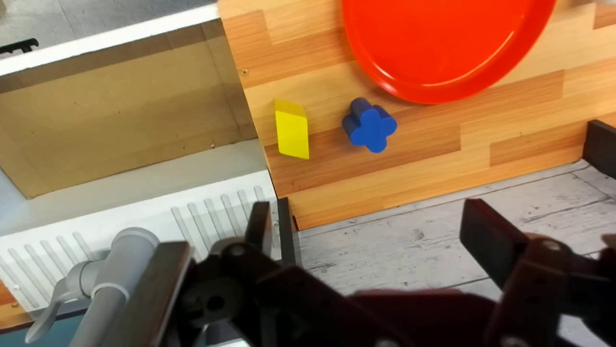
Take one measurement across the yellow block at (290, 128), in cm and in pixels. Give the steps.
Physical size: about 2.7 cm
Edges: (276, 130), (307, 127)
Apparent size = sqrt((307 - 276)^2 + (130 - 127)^2) = 31 px
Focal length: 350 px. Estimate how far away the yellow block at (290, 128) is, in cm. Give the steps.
Distance from the camera = focal length * physical size / apparent size = 350 * 2.7 / 31 = 30.5 cm
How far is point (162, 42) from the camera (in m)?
0.383
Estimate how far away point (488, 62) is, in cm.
33.2
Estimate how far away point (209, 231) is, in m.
0.410
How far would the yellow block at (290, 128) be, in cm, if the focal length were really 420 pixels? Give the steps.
Distance from the camera = focal length * physical size / apparent size = 420 * 2.7 / 31 = 36.6 cm
